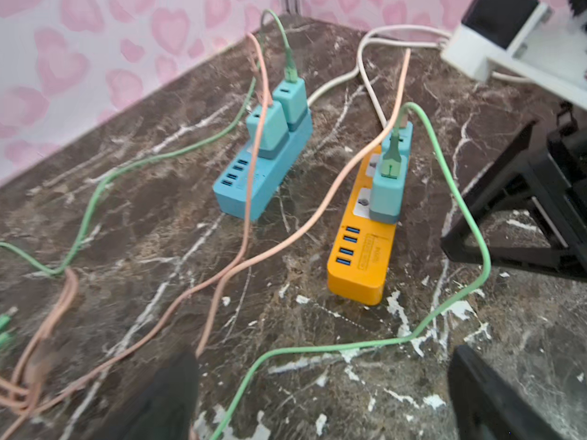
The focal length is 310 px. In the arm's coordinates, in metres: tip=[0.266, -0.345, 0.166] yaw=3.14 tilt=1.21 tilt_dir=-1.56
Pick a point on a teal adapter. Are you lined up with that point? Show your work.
Teal adapter: pixel (387, 188)
Spot straight below the gripper: (334, 433)
Gap right in the picture ≈ 0.049 m
Gap up in the picture ≈ 0.144 m
Picture right, in the arm's axes = (cos(yaw), sin(yaw)) = (cos(3.14), sin(3.14)) = (-1.000, 0.002)
Picture up, in the arm's axes = (-sin(yaw), cos(yaw)) = (-0.002, -1.000)
Move = gap right × picture right + gap up × picture up = 0.049 × (-1.000, 0.002) + 0.144 × (-0.002, -1.000) = (-0.049, -0.144) m
New position = tip + move = (0.266, -0.345) + (-0.049, -0.144) = (0.217, -0.489) m
Length of the move = √((-0.049)² + (-0.144)²) = 0.152 m
Lined up (within 0.02 m)? 0.152 ≥ 0.02, so no
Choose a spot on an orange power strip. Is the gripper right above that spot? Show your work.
Orange power strip: pixel (362, 245)
Spot straight below the gripper: (334, 433)
Gap right in the picture ≈ 0.029 m
Gap up in the picture ≈ 0.121 m
Picture right, in the arm's axes = (cos(yaw), sin(yaw)) = (cos(3.14), sin(3.14)) = (-1.000, 0.002)
Picture up, in the arm's axes = (-sin(yaw), cos(yaw)) = (-0.002, -1.000)
Move = gap right × picture right + gap up × picture up = 0.029 × (-1.000, 0.002) + 0.121 × (-0.002, -1.000) = (-0.029, -0.121) m
New position = tip + move = (0.266, -0.345) + (-0.029, -0.121) = (0.237, -0.466) m
Length of the move = √((-0.029)² + (-0.121)²) = 0.124 m
Lined up (within 0.02 m)? 0.124 ≥ 0.02, so no
